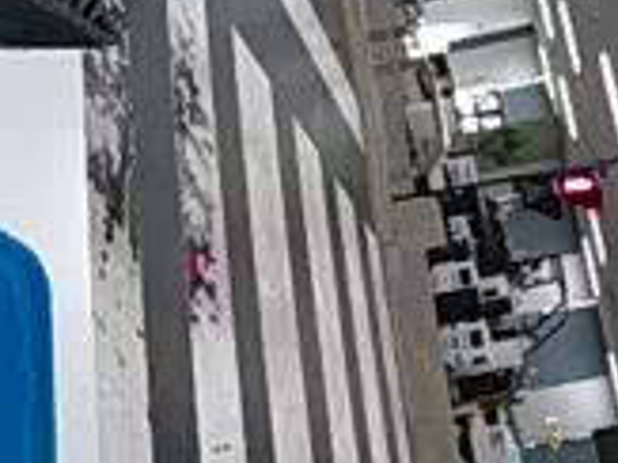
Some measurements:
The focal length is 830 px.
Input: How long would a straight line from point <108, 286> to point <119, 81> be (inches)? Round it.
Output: Taking depth into account, point <108, 286> and point <119, 81> are 28 inches apart.
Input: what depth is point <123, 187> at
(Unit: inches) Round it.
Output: Along the camera's viewing axis, point <123, 187> is 99 inches out.
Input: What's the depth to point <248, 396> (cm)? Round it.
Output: The depth of point <248, 396> is 313 centimetres.
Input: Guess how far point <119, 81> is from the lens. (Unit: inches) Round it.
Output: The range from the camera to point <119, 81> is 104 inches.
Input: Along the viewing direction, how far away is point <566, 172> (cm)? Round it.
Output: The distance between the lens and point <566, 172> is 685 centimetres.
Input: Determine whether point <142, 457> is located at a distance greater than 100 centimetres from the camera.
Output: yes
